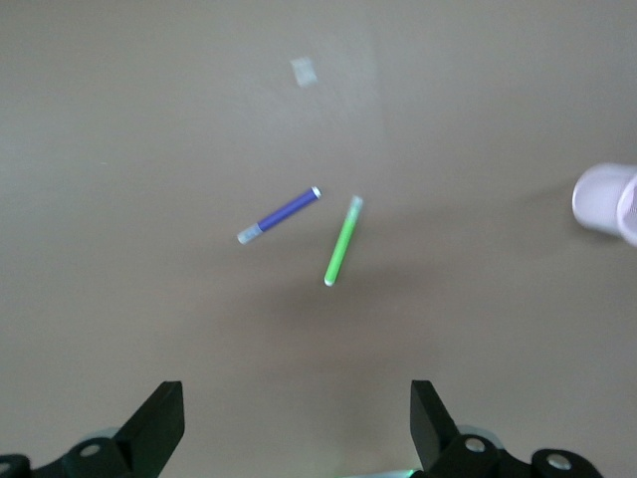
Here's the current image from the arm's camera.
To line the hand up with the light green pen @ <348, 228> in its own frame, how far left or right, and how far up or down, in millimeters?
47 mm to the right, 50 mm up
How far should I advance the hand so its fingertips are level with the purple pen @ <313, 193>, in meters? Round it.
0.37 m
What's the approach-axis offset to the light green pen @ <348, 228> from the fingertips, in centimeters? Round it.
38 cm
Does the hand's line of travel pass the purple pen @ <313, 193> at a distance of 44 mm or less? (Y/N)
N
